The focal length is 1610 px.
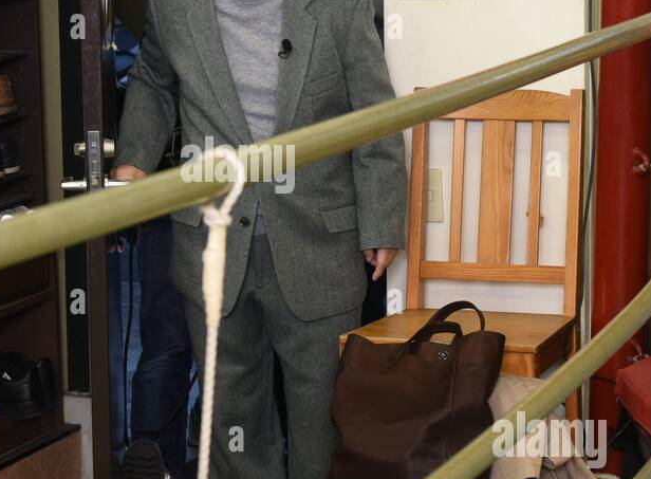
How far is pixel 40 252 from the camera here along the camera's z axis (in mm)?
1202

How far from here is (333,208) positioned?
389cm

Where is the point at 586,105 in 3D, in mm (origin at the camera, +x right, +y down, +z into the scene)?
(617, -319, 3859)

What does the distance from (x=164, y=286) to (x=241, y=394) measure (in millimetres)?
1176

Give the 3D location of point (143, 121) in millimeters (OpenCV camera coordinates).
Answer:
(-462, -300, 4067)

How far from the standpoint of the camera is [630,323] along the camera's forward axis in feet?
7.60

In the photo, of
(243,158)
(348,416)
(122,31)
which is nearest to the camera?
(243,158)

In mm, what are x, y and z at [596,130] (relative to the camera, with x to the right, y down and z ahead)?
(617, -249, 3715)

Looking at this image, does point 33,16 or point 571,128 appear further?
point 33,16

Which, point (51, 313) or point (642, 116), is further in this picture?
point (51, 313)

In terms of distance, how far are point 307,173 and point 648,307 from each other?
1.61 meters

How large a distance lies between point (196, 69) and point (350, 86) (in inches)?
14.7

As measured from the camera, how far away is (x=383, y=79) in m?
3.83

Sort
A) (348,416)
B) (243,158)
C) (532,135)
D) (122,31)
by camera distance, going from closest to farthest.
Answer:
(243,158)
(348,416)
(532,135)
(122,31)

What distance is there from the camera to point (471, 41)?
3907mm

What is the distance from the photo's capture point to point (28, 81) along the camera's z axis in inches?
203

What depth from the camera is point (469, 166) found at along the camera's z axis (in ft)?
13.0

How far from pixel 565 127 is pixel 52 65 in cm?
201

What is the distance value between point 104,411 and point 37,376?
2.62 feet

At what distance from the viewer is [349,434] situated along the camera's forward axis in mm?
3272

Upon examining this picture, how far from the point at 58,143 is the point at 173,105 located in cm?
123

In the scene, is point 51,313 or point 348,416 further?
point 51,313

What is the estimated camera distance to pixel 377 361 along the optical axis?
3345 mm
